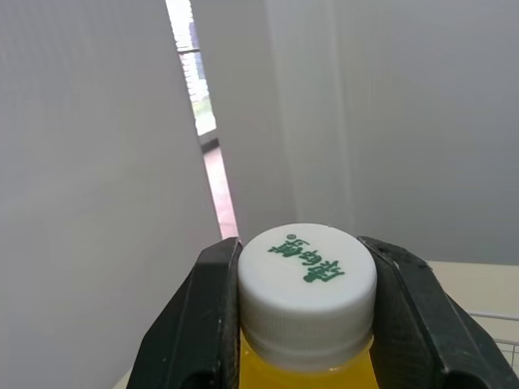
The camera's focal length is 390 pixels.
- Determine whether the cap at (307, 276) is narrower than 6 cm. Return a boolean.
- true
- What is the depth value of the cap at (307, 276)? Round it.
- Roughly 3 in from the viewpoint.
